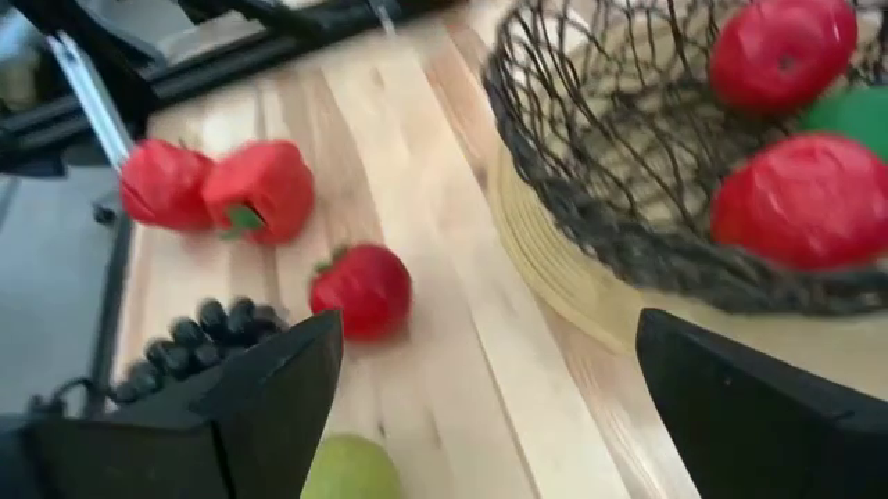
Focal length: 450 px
Q: Sliding the red tomato at [784, 43] straight sideways in the image until it meets the red pepper at [257, 187], which direction would it travel: left or right?
A: Left.
Q: Poking the red pepper at [257, 187] so it moves away from the image's vertical centre line: left or right side?
A: Right.
Q: If this image were rotated 180 degrees, which side of the gripper would the red tomato at [784, 43] be on, left or right?
A: Left.
